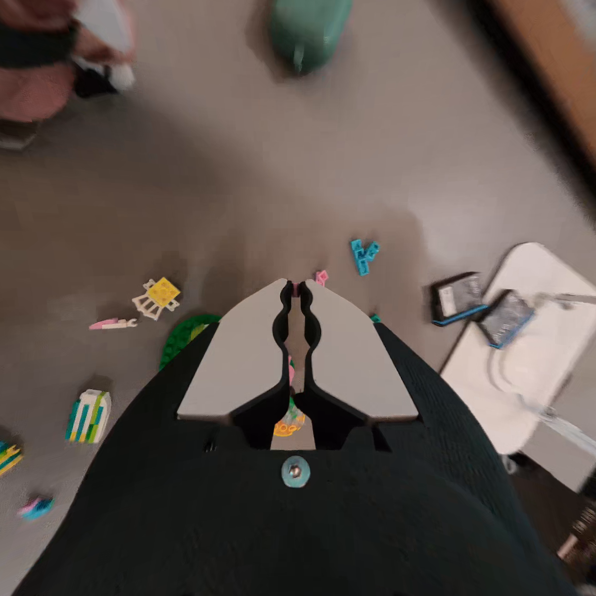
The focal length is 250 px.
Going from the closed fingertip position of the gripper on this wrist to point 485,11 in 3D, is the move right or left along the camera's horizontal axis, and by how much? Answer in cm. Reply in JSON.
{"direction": "right", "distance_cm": 16.3}

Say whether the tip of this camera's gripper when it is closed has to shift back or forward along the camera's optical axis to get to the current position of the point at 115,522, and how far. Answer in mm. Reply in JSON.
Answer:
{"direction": "back", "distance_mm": 101}

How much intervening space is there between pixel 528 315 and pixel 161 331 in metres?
0.359

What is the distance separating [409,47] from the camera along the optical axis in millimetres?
208

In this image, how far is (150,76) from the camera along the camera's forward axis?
174 mm

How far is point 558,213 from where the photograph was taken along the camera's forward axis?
0.270 metres

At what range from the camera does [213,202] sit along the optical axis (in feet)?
0.644

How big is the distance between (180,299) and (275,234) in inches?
3.73

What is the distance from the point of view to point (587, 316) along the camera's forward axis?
299mm

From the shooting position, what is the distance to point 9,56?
0.267ft

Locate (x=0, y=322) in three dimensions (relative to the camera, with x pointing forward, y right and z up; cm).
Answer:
(18.0, -21.3, -1.8)

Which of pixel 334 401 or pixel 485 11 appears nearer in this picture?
pixel 334 401

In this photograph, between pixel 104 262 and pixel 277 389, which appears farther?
pixel 104 262

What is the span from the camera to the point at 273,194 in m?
0.205

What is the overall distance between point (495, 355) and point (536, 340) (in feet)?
0.166

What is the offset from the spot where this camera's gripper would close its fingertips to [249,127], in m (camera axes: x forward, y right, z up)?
(0.048, -0.037, 0.123)

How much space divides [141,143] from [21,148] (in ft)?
0.238

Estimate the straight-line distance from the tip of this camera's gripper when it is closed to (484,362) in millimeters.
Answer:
260

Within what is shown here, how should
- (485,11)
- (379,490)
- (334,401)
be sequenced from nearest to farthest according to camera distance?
(379,490)
(334,401)
(485,11)

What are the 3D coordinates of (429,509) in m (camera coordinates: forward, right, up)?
(0.045, 0.024, -0.038)

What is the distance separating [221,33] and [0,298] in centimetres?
24.5

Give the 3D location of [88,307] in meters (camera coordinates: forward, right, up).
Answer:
(0.190, -0.159, -0.007)

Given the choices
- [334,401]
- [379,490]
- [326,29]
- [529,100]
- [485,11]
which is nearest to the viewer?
[379,490]

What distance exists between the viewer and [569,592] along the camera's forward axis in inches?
1.56

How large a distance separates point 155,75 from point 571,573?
0.661 metres

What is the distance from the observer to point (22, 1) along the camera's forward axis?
0.236ft

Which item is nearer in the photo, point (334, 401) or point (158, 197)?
point (334, 401)
